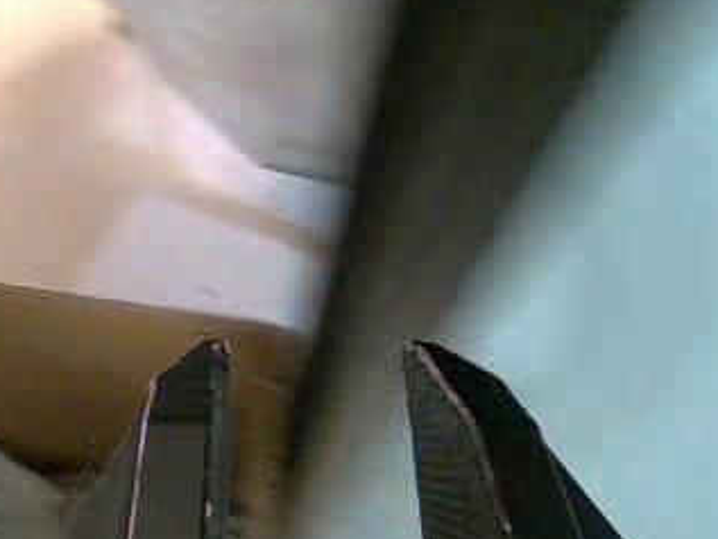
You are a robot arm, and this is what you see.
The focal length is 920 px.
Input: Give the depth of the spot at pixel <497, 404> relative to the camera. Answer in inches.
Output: 3.7in.
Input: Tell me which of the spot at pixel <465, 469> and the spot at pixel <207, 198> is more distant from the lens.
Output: The spot at pixel <207, 198>.
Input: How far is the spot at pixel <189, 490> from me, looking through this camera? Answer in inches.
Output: 3.1in.
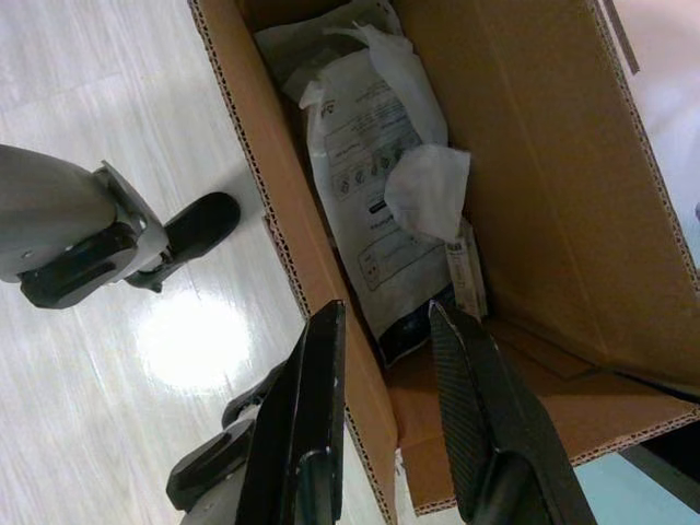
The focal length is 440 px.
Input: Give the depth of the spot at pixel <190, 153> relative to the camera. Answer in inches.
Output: 24.4in.
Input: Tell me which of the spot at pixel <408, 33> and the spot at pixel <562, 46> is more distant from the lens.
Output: The spot at pixel <408, 33>.
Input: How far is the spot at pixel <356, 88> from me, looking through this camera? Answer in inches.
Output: 17.3in.
